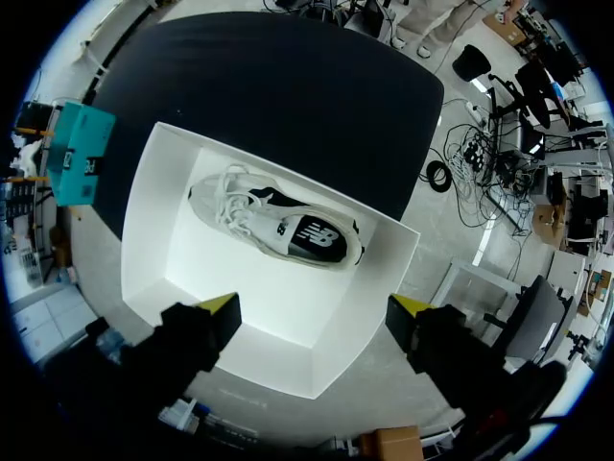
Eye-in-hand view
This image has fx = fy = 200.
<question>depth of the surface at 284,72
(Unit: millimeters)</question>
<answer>314mm</answer>
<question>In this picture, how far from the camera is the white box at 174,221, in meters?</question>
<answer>0.34m</answer>
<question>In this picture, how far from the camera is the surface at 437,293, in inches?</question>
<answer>45in</answer>
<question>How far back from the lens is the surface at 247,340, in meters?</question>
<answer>0.33m</answer>
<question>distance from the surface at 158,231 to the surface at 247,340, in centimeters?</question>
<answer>27cm</answer>
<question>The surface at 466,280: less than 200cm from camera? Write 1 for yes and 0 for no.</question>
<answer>1</answer>
